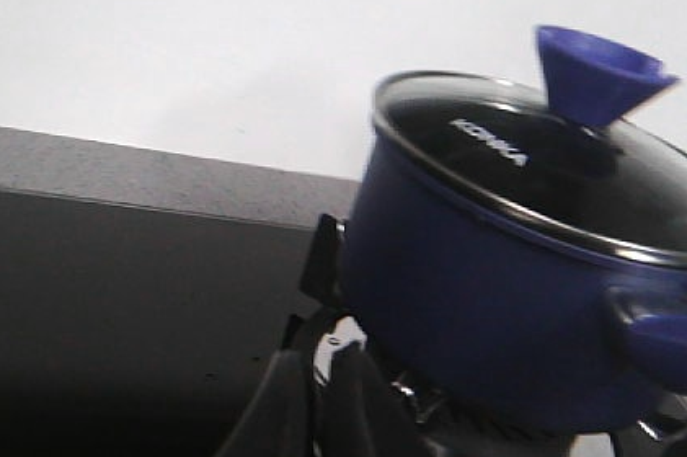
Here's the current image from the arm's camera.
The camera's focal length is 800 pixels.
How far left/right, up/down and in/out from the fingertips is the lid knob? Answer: 10.4 cm to the right; 0.2 cm up; 19.6 cm forward
